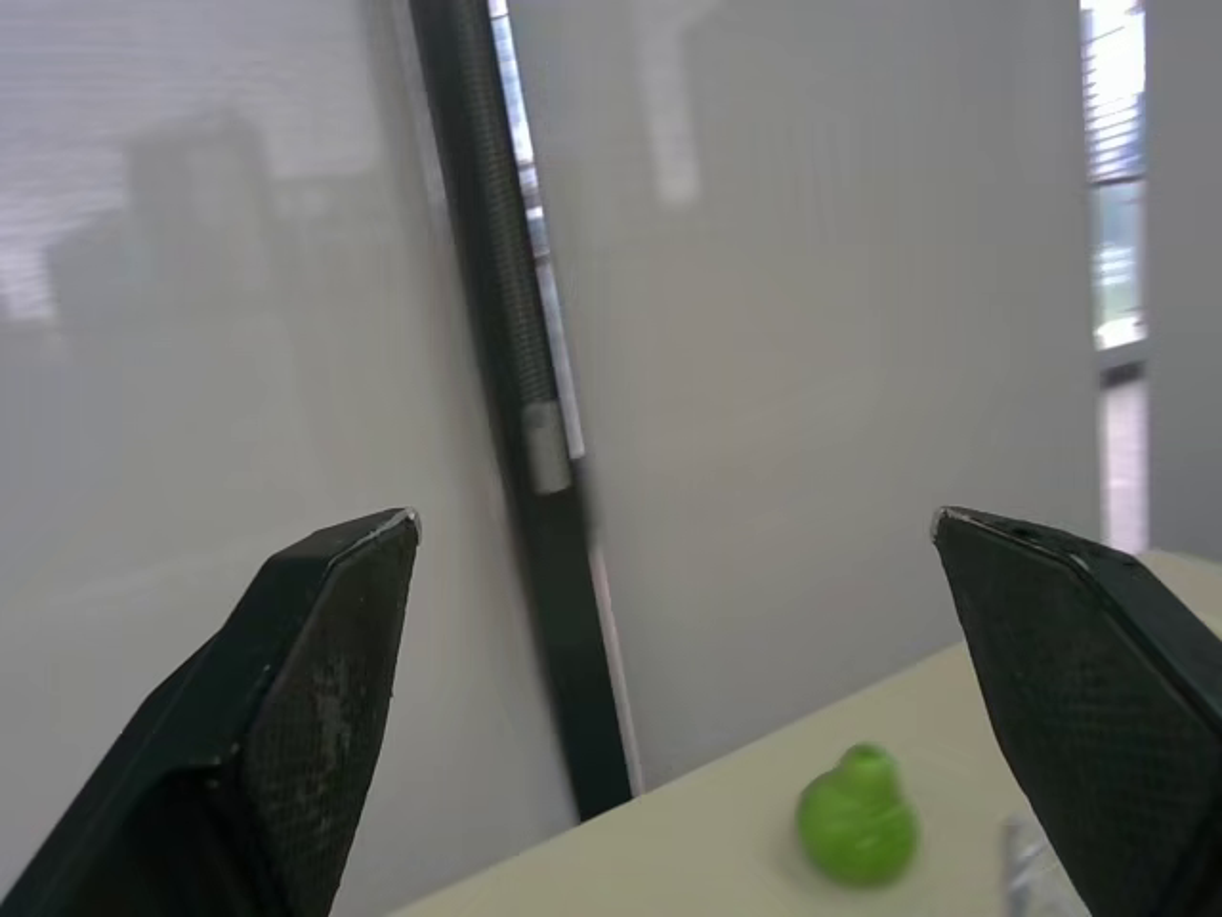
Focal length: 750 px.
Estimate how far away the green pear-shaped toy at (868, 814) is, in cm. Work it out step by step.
Physical span ≈ 6.9 cm
Endpoints: (803, 840), (906, 800)
Apparent span = √((906 − 803)² + (840 − 800)²) = 110 px
Distance = focal length × physical span / apparent span = 750 × 6.9 / 110 = 47.0 cm
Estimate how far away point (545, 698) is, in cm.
68.5
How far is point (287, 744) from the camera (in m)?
0.06
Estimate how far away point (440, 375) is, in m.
0.60
